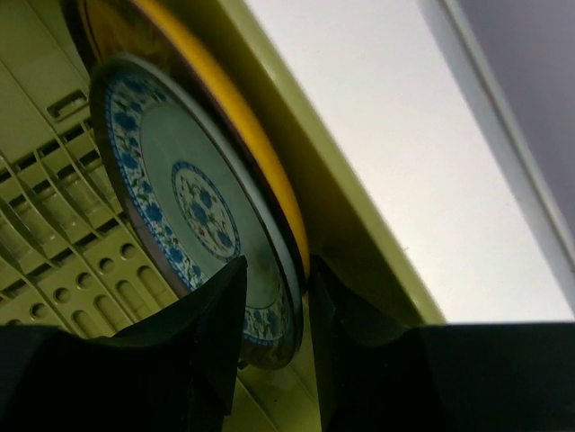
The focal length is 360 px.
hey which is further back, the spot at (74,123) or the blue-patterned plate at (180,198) The spot at (74,123)
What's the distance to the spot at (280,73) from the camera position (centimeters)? About 9.3 cm
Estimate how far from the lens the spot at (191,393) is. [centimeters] About 6.8 cm
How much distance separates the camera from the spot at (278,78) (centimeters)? About 9.2 cm
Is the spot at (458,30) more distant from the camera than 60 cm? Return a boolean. False
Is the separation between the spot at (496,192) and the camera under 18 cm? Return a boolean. False
